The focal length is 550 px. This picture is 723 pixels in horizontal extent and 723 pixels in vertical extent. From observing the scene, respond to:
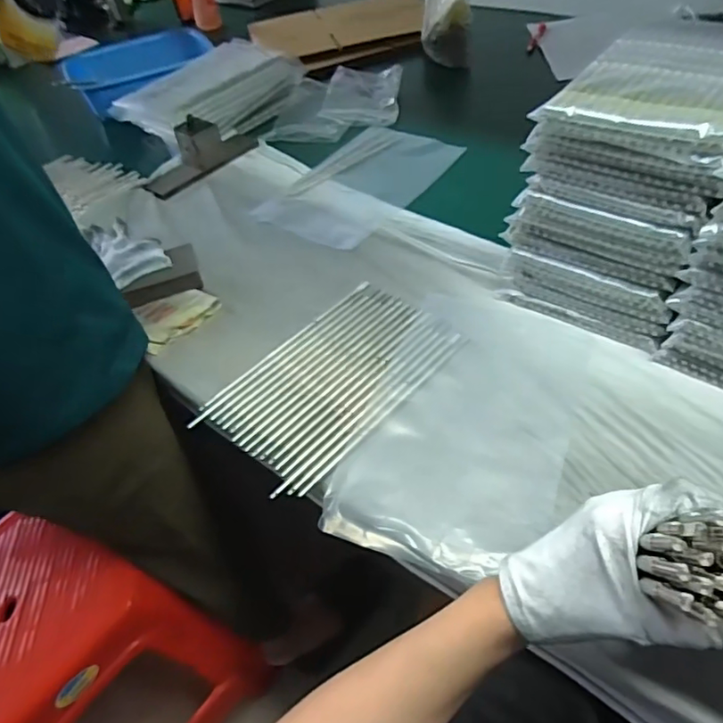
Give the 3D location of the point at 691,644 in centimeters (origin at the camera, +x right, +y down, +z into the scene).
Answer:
(15.3, 13.2, 24.2)

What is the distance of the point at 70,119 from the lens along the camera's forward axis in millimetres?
1546

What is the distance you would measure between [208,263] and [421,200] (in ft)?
1.129

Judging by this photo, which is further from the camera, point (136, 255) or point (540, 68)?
point (540, 68)

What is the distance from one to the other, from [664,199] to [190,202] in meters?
0.689

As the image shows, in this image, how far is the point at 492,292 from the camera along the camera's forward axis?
26.22 inches

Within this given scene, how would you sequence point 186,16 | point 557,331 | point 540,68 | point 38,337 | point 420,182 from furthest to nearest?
point 186,16 > point 540,68 > point 420,182 > point 557,331 > point 38,337

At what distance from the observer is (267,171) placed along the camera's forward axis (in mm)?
937

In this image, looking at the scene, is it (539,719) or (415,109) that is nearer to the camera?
(539,719)

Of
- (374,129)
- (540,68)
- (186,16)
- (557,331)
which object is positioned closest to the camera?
(557,331)

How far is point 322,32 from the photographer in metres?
1.327

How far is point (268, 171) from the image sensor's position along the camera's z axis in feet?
3.074

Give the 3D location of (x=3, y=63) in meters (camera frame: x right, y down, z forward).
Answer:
(-0.829, -0.688, 1.348)

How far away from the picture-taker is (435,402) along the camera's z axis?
0.556 meters

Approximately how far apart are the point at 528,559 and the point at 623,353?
0.364 meters

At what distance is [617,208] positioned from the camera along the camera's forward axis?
528 millimetres

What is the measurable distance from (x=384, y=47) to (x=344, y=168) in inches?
20.38

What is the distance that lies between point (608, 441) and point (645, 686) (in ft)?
0.683

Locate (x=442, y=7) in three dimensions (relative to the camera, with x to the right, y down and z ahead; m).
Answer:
(0.161, -0.694, 1.112)

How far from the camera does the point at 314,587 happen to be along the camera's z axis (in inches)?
43.65

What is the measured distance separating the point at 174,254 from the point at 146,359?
168 millimetres

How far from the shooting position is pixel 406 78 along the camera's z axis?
1.248 m

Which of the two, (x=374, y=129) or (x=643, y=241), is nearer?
(x=643, y=241)
